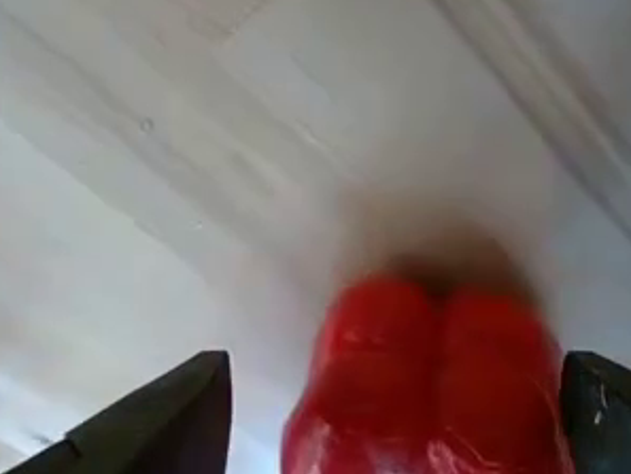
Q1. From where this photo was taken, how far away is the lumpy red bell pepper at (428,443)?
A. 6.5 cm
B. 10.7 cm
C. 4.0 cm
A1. B

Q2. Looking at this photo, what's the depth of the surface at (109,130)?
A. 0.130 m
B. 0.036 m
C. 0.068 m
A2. A

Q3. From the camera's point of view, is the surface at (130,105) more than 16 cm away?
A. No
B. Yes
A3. A

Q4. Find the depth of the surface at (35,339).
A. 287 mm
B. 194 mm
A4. B

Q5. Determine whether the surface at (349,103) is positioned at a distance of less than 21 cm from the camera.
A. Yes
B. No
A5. A

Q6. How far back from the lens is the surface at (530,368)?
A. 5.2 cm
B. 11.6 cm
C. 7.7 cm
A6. B

